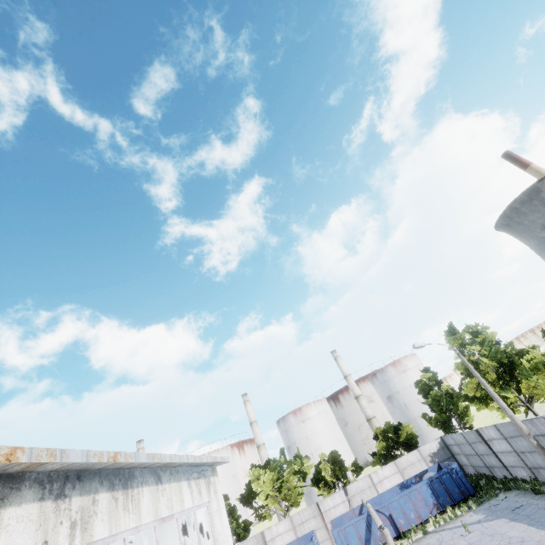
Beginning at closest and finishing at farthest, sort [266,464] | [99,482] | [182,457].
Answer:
[99,482] < [182,457] < [266,464]

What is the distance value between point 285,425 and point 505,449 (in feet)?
154

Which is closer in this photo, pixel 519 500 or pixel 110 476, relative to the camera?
pixel 110 476

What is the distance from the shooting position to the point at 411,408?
2271 inches

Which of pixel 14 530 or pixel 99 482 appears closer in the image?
pixel 14 530

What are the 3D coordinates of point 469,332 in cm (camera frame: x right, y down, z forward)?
(1682, 512, 2325)

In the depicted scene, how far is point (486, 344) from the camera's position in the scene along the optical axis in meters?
21.4

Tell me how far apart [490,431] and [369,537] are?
493 inches

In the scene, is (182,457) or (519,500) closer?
(182,457)

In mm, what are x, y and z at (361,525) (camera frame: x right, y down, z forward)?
(7036, 20032, 21547)

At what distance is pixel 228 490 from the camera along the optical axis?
5559 cm

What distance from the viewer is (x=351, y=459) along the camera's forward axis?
56000 mm

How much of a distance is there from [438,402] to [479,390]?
12.1 metres

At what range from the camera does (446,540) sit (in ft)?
56.6

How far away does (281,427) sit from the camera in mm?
61094

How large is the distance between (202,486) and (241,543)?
27461mm

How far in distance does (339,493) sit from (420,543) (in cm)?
1096

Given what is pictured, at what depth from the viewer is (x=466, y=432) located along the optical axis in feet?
79.6

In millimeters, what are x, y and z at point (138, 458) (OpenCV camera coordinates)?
(-2713, 3763, 5512)

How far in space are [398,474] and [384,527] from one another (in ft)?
34.6

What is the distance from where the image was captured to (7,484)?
348 cm

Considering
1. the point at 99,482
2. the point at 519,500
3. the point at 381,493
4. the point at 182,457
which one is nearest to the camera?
the point at 99,482

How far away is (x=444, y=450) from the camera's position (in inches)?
1142
